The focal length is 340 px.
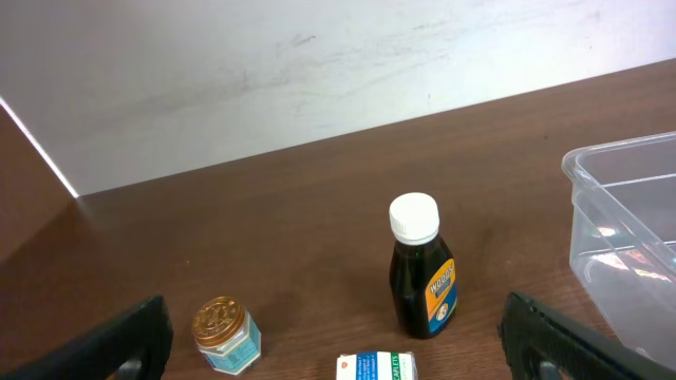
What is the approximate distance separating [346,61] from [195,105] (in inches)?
10.60

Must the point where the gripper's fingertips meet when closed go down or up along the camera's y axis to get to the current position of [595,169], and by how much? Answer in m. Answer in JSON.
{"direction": "up", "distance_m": 0.049}

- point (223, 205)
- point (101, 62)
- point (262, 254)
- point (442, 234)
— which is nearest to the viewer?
point (442, 234)

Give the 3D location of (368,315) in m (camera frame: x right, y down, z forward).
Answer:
(0.024, 0.105, 0.290)

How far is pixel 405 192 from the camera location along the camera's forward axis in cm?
42.6

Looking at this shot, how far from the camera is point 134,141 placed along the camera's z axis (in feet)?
2.040

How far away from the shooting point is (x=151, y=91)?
22.71 inches

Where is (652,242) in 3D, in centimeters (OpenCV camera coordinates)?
(16.1, 2.6, 17.4)

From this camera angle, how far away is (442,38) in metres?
0.543

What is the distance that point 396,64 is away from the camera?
1.843ft

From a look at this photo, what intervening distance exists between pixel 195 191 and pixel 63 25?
32.2 centimetres

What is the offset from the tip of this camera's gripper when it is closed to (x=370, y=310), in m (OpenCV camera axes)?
(0.027, 0.069, 0.198)

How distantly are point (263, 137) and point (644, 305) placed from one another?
55.0 cm

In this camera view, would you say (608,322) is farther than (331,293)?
No

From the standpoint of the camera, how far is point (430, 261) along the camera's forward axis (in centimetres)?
22.3

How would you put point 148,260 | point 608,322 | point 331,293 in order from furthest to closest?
point 148,260 > point 331,293 > point 608,322

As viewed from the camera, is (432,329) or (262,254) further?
(262,254)

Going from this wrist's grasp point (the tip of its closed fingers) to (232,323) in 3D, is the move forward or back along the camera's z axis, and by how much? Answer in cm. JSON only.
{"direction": "forward", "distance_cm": 15.5}

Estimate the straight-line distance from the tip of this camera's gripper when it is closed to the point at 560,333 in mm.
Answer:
53

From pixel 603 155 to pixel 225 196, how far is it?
0.464m

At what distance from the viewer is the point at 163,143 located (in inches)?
24.56

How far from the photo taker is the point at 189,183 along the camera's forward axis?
60.2 cm

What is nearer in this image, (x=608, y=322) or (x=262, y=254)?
(x=608, y=322)

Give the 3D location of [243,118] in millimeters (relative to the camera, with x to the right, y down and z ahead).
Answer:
(-169, -127, 604)

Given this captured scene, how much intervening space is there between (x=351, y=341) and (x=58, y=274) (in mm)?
425

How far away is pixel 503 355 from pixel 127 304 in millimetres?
372

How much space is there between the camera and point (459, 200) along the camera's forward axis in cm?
39.0
